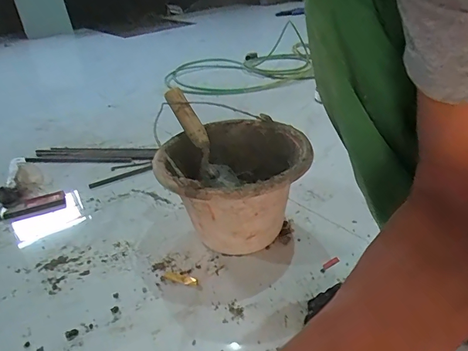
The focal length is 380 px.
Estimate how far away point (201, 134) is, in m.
0.68
